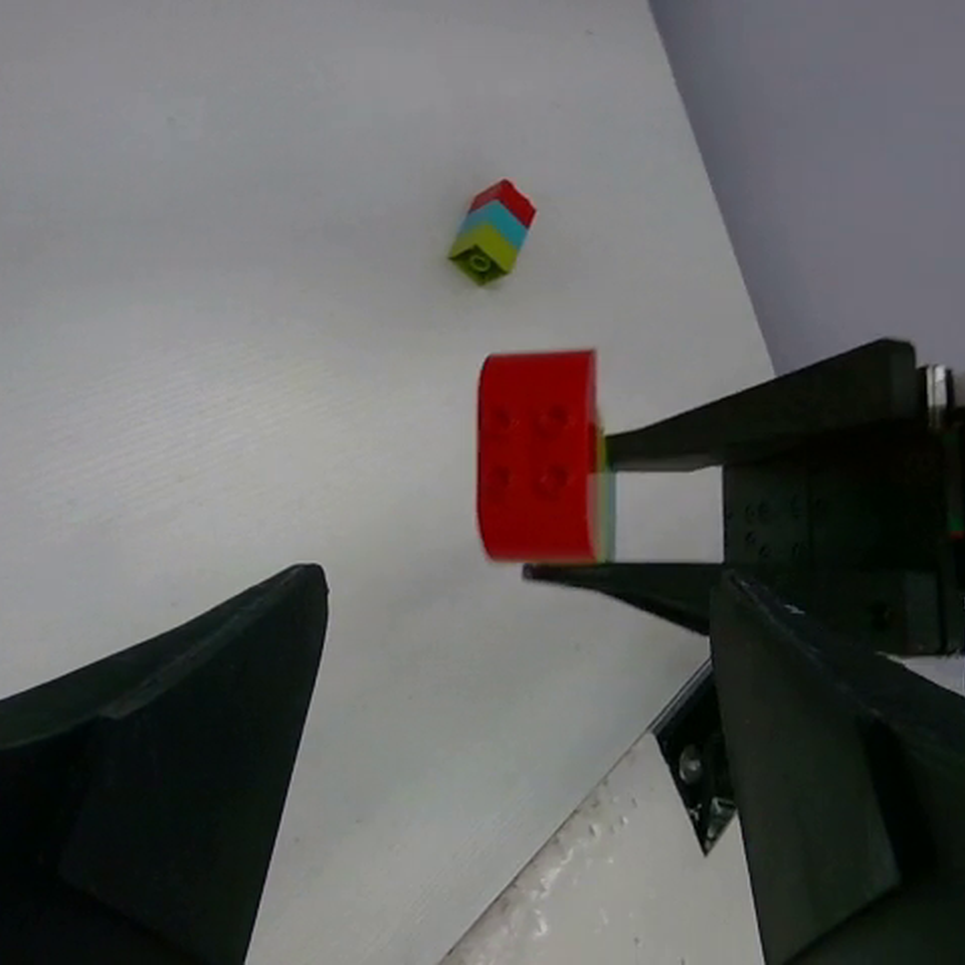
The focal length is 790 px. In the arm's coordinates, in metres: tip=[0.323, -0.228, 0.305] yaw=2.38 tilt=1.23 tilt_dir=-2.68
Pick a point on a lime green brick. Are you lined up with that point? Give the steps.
Lime green brick: pixel (483, 256)
Spot straight below the gripper: (93, 622)
Gap right in the image ≈ 0.188 m
Gap up in the image ≈ 0.236 m
Image right, in the arm's axes = (cos(yaw), sin(yaw)) = (cos(2.38), sin(2.38)) = (-0.724, 0.690)
Image up, in the arm's axes = (-sin(yaw), cos(yaw)) = (-0.690, -0.724)
Move = gap right * image right + gap up * image up = 0.188 * (-0.724, 0.690) + 0.236 * (-0.690, -0.724) = (-0.299, -0.041) m
Goal = tip + move = (0.323, -0.228) + (-0.299, -0.041) = (0.024, -0.269) m
Distance to move = sqrt((-0.299)^2 + (-0.041)^2) = 0.302 m
Lined up (within 0.02 m)? 0.302 >= 0.02, so no
